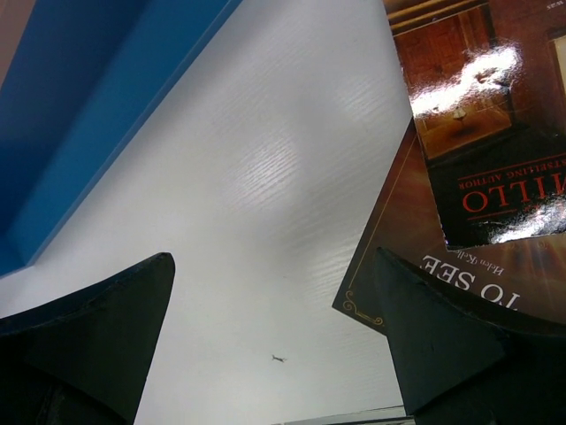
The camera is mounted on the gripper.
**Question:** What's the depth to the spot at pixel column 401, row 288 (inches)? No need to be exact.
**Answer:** 4 in.

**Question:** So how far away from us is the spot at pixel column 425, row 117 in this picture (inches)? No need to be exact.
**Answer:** 8 in.

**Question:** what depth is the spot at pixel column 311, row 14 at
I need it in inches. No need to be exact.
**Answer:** 9 in.

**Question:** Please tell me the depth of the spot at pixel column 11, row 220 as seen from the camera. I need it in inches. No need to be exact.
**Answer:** 18 in.

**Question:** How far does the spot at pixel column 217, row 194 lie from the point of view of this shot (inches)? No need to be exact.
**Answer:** 12 in.

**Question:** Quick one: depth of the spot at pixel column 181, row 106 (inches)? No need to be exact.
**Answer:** 12 in.

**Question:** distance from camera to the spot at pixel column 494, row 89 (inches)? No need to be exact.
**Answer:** 7 in.

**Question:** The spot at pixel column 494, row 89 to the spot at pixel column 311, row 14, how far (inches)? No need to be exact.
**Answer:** 5 in.

